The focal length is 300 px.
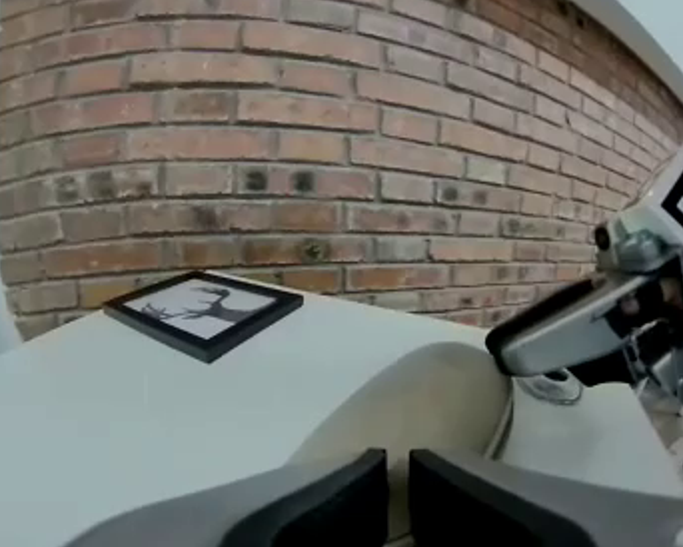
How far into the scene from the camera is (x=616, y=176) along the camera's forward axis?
2.273 ft

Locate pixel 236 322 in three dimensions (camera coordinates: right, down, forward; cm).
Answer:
(-10.8, 4.9, 30.7)

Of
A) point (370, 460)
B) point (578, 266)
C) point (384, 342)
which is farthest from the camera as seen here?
point (578, 266)

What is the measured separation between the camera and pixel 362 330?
0.323m

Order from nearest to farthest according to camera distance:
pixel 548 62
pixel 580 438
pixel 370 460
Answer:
pixel 370 460 → pixel 580 438 → pixel 548 62

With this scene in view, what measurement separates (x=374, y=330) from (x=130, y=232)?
434 mm

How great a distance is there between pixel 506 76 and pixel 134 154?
2.353 feet

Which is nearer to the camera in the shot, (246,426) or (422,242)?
(246,426)

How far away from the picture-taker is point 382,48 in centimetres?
48.0

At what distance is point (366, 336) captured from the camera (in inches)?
12.21

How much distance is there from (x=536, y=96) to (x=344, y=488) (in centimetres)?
81.5

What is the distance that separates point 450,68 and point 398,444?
0.648 meters

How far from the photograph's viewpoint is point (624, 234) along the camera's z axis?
15.1 cm

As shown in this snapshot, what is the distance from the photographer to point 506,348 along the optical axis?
5.89 inches

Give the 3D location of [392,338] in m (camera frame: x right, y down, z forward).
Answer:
(0.052, 0.068, 0.308)

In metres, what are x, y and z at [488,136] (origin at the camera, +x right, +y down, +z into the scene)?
(0.299, -0.299, 0.569)

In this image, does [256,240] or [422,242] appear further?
[422,242]

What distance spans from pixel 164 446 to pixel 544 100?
2.894 ft

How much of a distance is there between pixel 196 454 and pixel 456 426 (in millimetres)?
156

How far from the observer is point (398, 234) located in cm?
58.3

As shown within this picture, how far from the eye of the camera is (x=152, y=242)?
484 millimetres

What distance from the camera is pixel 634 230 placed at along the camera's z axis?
0.464ft

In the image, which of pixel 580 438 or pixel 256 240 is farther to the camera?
pixel 256 240
